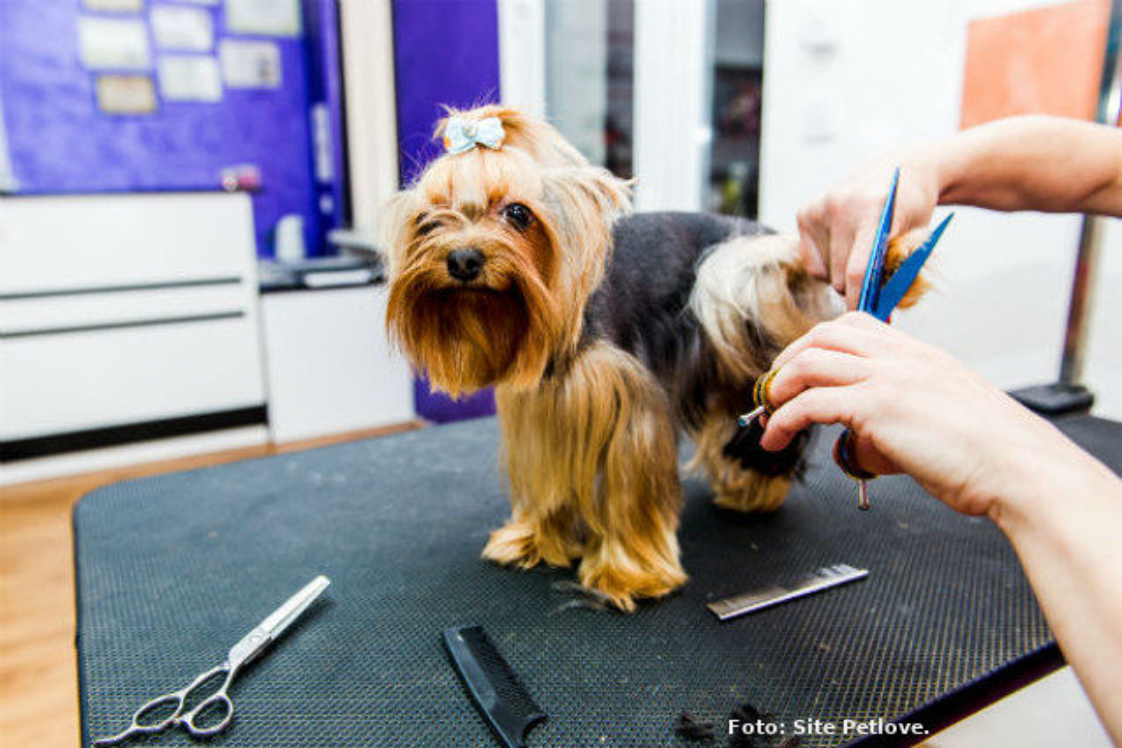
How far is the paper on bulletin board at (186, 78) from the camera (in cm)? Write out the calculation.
Edges: (159, 78), (221, 79)
Actual span ≈ 35.5 cm
Span in the image = sqrt((221 - 159)^2 + (79 - 78)^2) = 62 px
Focal length ≈ 760 px
Distance from the camera = focal length * actual span / span in the image = 760 * 35.5 / 62 = 435.2 cm
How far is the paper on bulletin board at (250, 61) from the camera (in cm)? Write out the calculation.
Edges: (220, 63), (280, 63)
Actual span ≈ 35.9 cm
Span in the image = 280 - 220 = 60 px
Distance from the camera = focal length * actual span / span in the image = 760 * 35.9 / 60 = 454.7 cm
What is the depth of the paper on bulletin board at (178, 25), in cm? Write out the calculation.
Edges: (152, 28), (213, 28)
Actual span ≈ 34.3 cm
Span in the image = 213 - 152 = 61 px
Distance from the camera = focal length * actual span / span in the image = 760 * 34.3 / 61 = 427.3 cm
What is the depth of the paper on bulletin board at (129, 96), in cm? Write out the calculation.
Edges: (95, 94), (155, 94)
Actual span ≈ 33.1 cm
Span in the image = 155 - 95 = 60 px
Distance from the camera = focal length * actual span / span in the image = 760 * 33.1 / 60 = 419.3 cm
